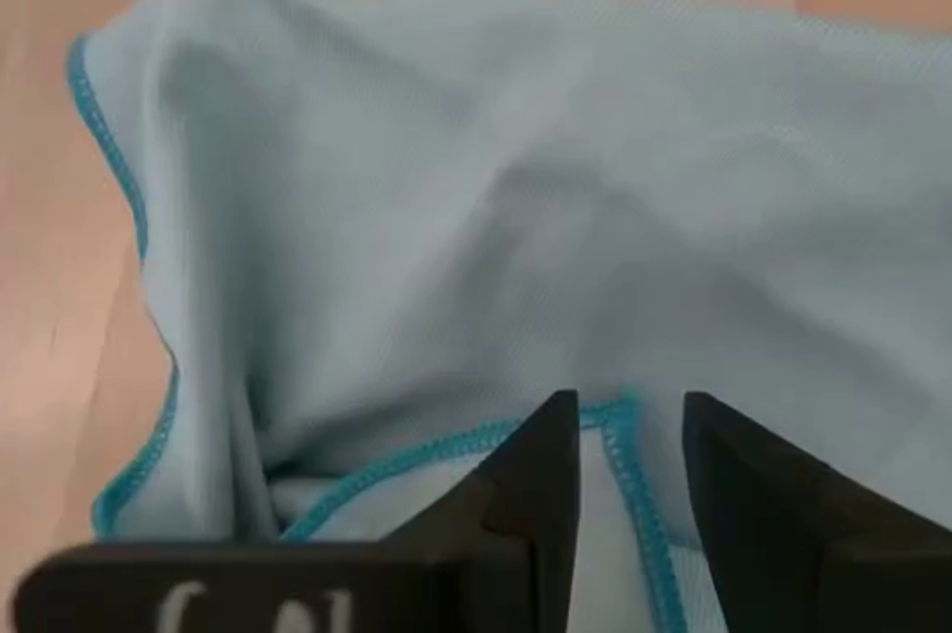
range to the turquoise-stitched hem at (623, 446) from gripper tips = 2.6 cm
